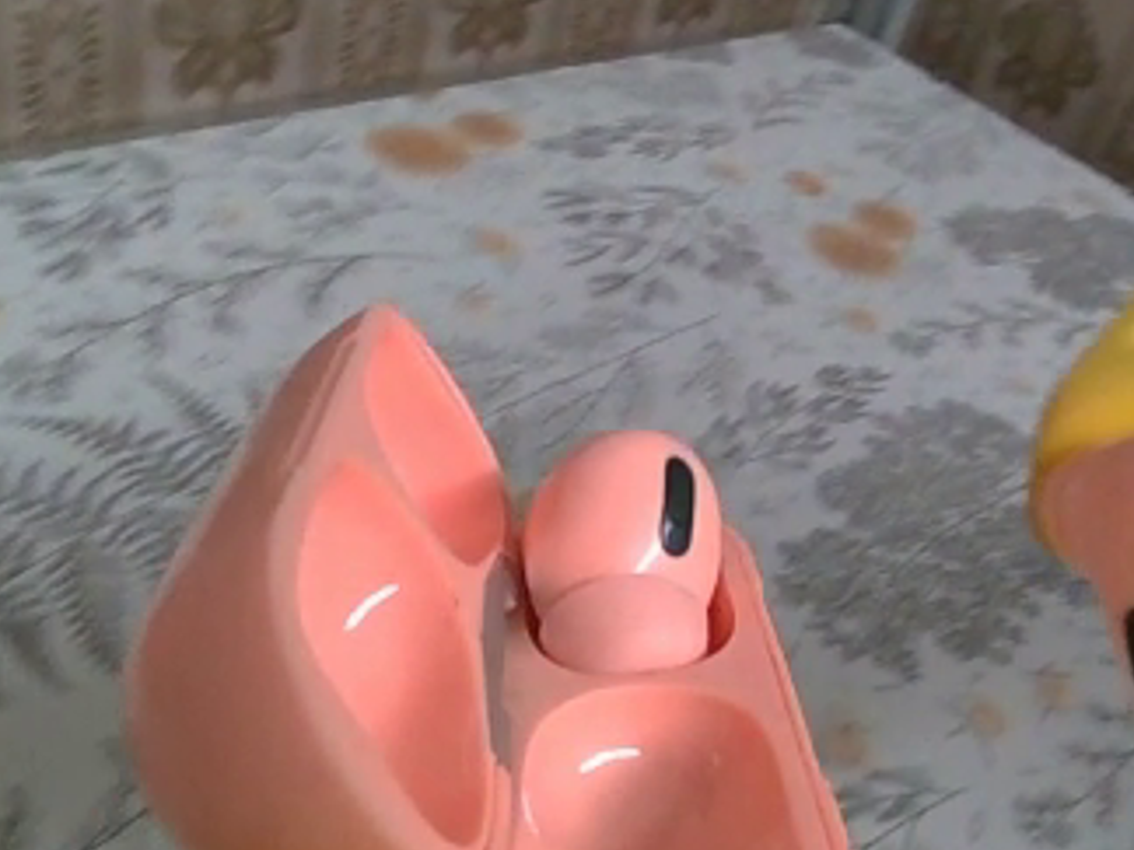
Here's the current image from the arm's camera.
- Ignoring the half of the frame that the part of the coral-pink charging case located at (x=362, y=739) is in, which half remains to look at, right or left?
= right
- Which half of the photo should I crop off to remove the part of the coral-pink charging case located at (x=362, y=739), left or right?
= left
